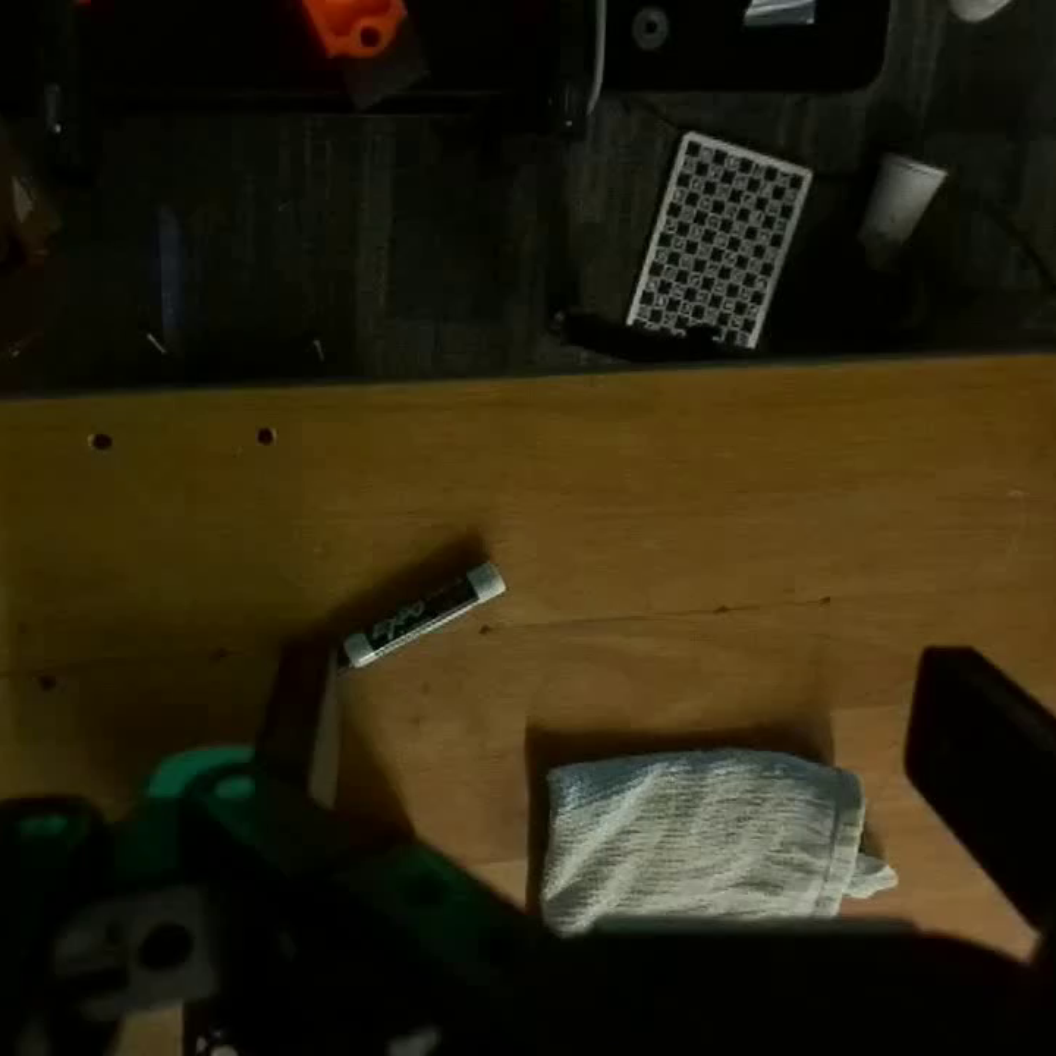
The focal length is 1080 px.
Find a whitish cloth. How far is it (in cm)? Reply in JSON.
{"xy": [695, 833], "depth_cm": 65.7}
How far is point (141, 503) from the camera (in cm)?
54.5
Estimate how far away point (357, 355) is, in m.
1.449
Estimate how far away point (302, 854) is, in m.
0.100
